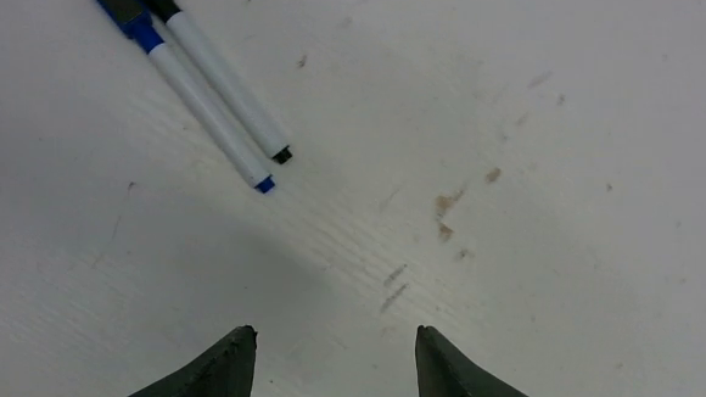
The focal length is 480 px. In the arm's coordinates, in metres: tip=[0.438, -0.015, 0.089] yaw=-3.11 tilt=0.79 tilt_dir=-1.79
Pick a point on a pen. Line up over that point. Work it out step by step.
Pen: at (161, 59)
Where the gripper would land: (309, 297)
Offset right in the picture ≈ -0.062 m
Offset up in the picture ≈ 0.102 m
Picture right, in the arm's axes = (cos(yaw), sin(yaw)) = (cos(-3.11), sin(-3.11)) = (-1.000, -0.032)
Picture up, in the arm's axes = (-sin(yaw), cos(yaw)) = (0.032, -1.000)
Move = offset right × picture right + offset up × picture up = -0.062 × (-1.000, -0.032) + 0.102 × (0.032, -1.000) = (0.065, -0.100) m
Target = tip + move = (0.438, -0.015) + (0.065, -0.100) = (0.503, -0.115) m
Length of the move = √(0.065² + (-0.100)²) = 0.119 m
Lined up before moving (within 0.02 m)? 0.119 ≥ 0.02, so no
